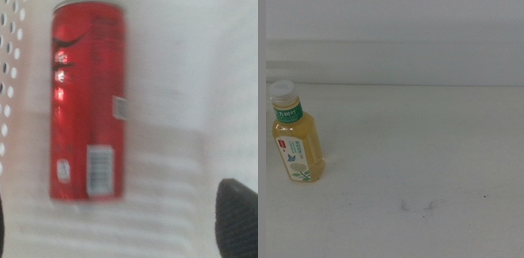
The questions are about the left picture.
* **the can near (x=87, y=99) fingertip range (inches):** 5
